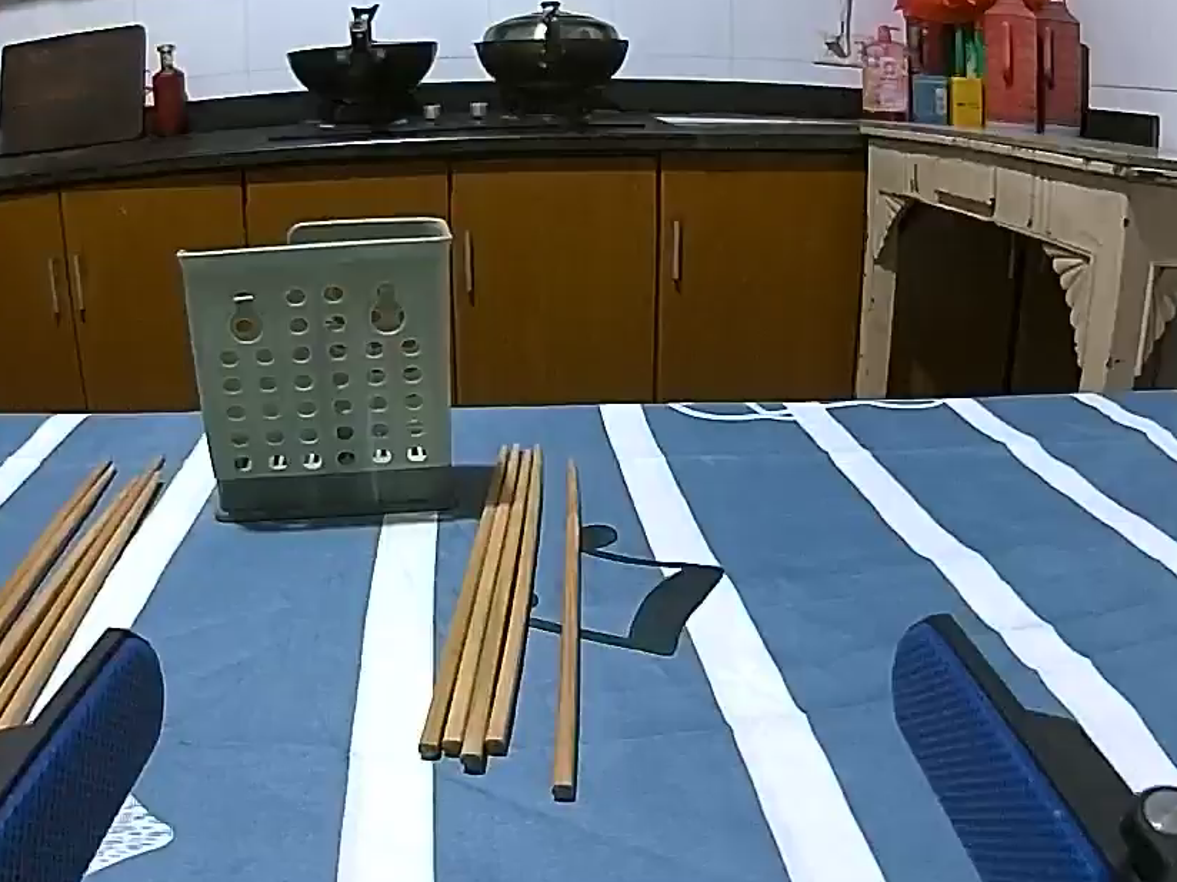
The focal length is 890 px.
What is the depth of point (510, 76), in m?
1.793
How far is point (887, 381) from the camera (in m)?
1.665
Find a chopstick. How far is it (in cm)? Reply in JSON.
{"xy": [567, 671], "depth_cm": 32.7}
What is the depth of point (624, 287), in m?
1.664
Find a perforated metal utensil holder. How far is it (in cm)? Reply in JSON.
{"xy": [320, 343], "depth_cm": 43.0}
